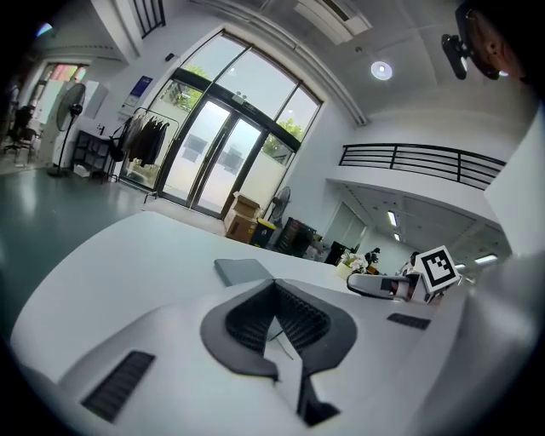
the point at 163,196 depth ... 7.1 feet
the point at 286,140 depth ... 9.5 feet
the point at 203,128 depth ... 7.0 feet
the point at 306,238 depth ... 9.5 feet
the point at 254,256 depth ... 1.5 feet
the point at 246,175 depth ... 9.2 feet
